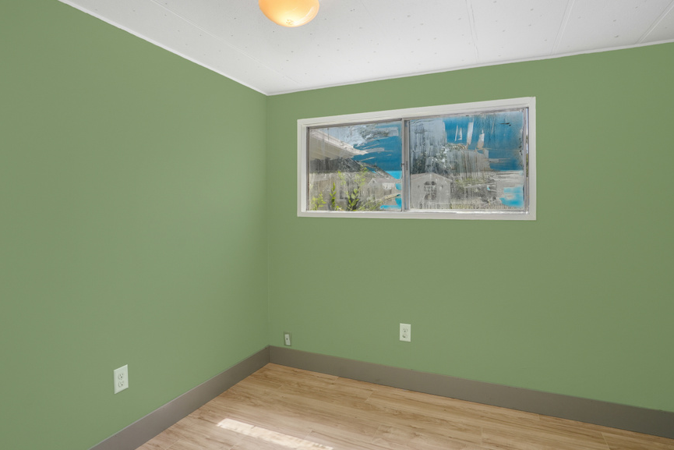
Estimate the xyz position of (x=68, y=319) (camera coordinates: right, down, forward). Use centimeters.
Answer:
(-129, 45, 188)

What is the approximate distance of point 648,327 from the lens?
7.61 feet

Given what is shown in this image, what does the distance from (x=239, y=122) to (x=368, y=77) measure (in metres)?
1.06

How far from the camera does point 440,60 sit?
8.32 ft

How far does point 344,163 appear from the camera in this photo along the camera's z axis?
325 cm

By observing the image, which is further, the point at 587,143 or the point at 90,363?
the point at 587,143

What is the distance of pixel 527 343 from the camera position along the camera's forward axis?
2588 millimetres

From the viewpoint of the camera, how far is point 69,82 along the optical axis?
184cm

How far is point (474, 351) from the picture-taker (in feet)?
8.95

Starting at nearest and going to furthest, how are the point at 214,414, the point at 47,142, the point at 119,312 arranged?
the point at 47,142, the point at 119,312, the point at 214,414

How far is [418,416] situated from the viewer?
2566 millimetres

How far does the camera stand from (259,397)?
2.80 meters

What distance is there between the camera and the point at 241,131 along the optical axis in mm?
3060

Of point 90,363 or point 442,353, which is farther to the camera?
point 442,353

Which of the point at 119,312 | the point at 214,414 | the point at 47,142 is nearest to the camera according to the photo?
the point at 47,142

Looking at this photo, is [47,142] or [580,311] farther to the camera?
[580,311]

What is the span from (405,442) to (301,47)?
2415 millimetres

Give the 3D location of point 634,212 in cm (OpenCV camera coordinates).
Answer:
(178, -8, 231)

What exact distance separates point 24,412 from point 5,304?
49cm

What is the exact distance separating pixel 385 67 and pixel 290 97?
0.95 metres

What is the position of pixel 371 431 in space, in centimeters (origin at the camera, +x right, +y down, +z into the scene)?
(21, 125, 239)

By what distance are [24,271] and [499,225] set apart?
104 inches

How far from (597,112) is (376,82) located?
4.87ft
